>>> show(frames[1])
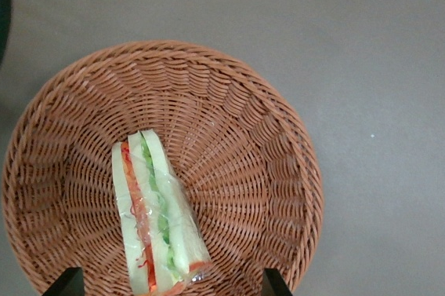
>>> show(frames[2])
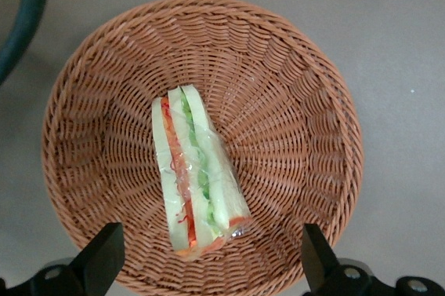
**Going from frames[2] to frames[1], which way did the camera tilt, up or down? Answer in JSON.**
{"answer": "up"}

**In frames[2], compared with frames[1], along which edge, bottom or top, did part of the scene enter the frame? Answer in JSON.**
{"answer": "bottom"}

